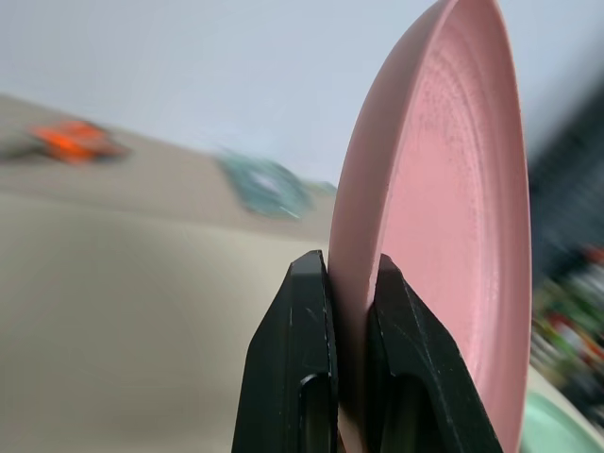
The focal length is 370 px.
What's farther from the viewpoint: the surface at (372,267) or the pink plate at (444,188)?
pink plate at (444,188)
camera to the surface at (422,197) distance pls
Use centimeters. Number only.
16
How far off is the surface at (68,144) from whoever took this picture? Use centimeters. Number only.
41
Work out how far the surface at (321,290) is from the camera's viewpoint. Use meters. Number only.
0.07
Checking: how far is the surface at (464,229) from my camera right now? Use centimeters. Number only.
20
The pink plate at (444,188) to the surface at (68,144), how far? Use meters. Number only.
0.41
